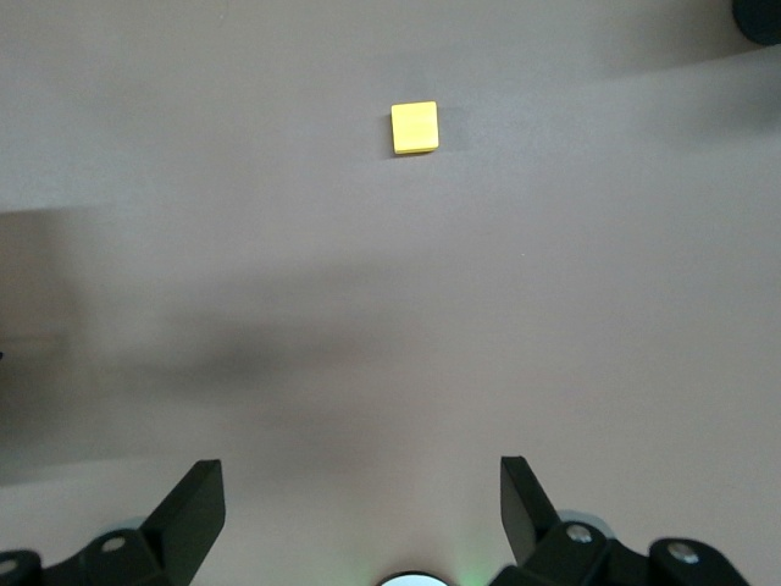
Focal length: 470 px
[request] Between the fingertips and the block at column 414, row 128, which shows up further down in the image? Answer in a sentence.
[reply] In the image, the fingertips appear further down.
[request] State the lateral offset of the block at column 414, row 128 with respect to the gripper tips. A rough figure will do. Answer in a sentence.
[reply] Lining my fingers up with the block at column 414, row 128 takes a sideways move of 4 centimeters right.
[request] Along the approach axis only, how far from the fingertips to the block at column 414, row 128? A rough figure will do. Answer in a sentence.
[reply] The gripper's remaining advance to be level with the block at column 414, row 128 is 38 centimeters.
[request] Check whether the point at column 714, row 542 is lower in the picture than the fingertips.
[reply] Yes.
